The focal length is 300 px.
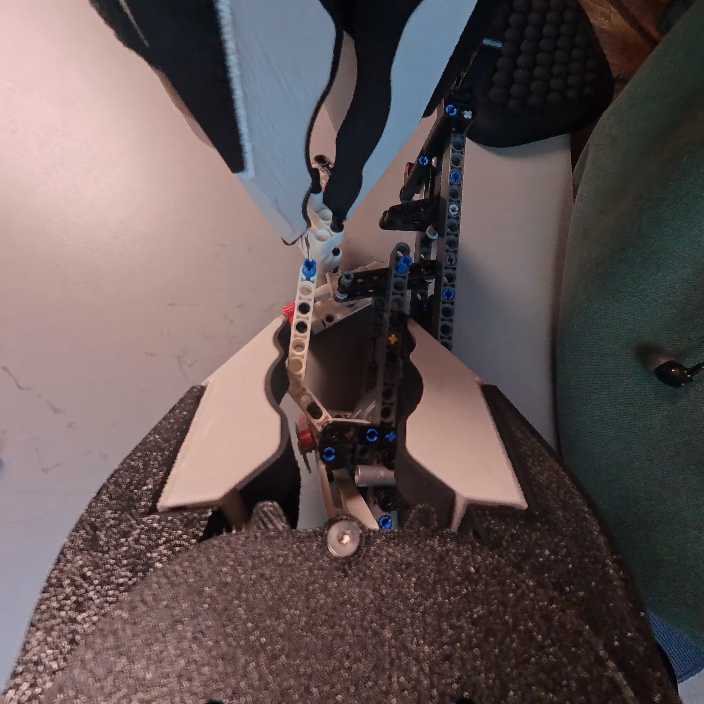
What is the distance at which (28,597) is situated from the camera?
13.0 cm

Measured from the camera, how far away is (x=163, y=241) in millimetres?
164

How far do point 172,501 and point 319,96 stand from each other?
10.0 centimetres

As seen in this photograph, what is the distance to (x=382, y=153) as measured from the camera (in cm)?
10.5

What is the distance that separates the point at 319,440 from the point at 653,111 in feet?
0.918

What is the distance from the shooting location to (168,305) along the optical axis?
0.528ft

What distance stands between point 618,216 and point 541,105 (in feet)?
0.381

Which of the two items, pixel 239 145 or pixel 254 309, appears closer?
pixel 239 145

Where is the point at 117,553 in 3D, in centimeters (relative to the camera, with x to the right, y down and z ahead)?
(-4.2, 3.6, 5.3)

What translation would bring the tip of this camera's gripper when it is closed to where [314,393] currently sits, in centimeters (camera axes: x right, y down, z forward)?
(-2.2, 3.9, 2.3)

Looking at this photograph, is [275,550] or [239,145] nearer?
[275,550]

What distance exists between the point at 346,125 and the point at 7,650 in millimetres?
252

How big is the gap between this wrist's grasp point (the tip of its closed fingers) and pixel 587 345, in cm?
16.6

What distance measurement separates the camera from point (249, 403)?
8.6cm

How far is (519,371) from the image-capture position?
0.718ft

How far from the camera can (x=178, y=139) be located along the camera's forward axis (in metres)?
0.174

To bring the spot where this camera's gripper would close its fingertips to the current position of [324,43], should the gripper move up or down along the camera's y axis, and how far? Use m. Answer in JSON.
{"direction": "up", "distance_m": 0.052}

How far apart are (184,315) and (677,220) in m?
0.277

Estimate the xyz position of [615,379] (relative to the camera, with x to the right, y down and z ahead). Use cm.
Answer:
(16.5, 1.7, 18.5)

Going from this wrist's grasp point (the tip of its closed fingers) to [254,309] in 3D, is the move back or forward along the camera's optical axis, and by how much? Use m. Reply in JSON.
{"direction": "forward", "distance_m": 0.021}

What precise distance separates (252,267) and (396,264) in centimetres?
9.2

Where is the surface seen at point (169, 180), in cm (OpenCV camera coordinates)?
(-10.4, -9.8, 16.9)

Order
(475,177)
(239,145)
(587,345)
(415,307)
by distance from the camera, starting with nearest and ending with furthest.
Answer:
(239,145), (415,307), (587,345), (475,177)

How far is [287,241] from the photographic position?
0.140 meters

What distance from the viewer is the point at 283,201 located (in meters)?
0.101

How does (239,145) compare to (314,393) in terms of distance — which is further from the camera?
(314,393)

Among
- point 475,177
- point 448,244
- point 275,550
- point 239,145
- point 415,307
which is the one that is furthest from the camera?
point 475,177
